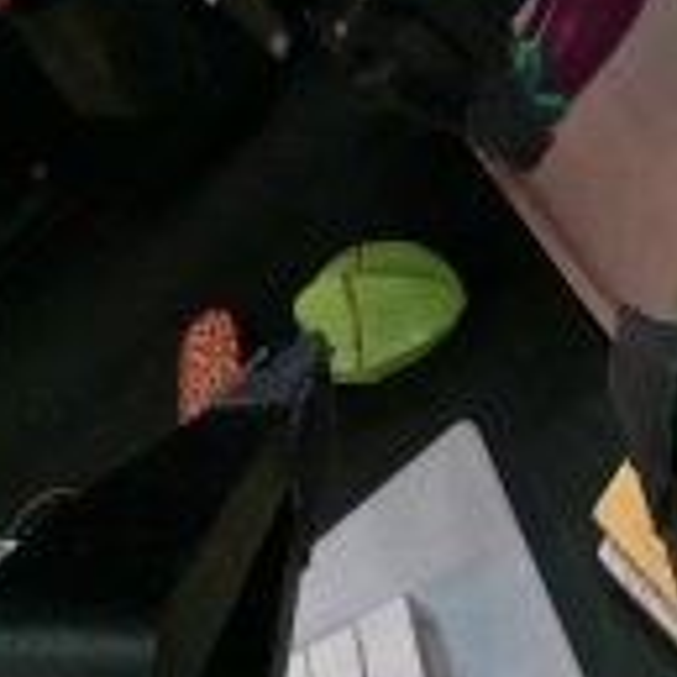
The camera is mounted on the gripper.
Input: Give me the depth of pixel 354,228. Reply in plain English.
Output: The estimated depth of pixel 354,228 from the camera is 42.6 centimetres.
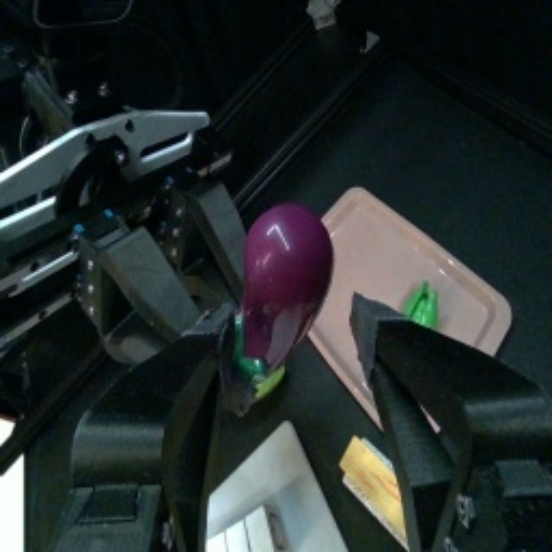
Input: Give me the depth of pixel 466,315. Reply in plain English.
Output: The estimated depth of pixel 466,315 from the camera is 32.2 centimetres.
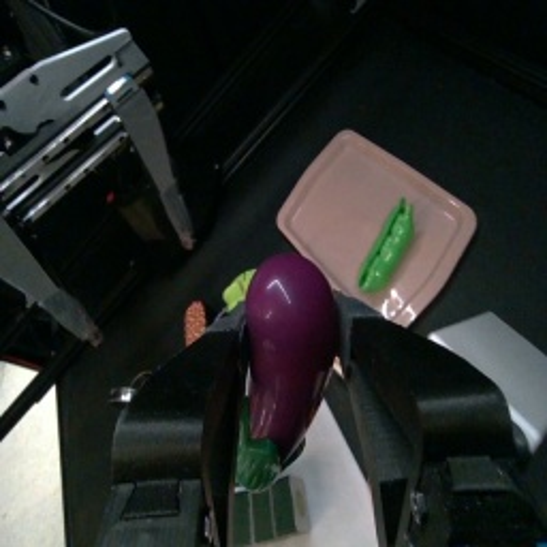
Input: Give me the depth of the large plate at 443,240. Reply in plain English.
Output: The estimated depth of the large plate at 443,240 from the camera is 36.1 centimetres.
